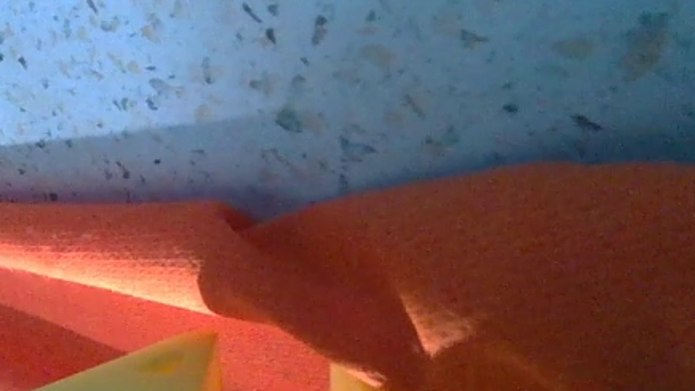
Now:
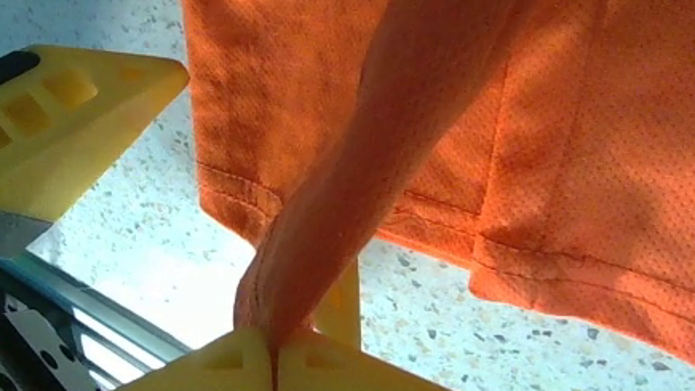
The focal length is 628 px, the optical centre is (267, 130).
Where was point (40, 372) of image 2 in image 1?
out of view
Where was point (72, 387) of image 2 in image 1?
out of view
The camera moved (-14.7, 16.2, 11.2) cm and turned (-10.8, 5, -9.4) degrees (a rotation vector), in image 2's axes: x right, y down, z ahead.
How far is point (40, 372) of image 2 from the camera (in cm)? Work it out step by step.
Same point in image 1: out of view, so can't triangulate
Depth: about 15.9 cm
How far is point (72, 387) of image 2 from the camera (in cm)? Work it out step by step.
Same point in image 1: out of view, so can't triangulate
Depth: about 16.3 cm
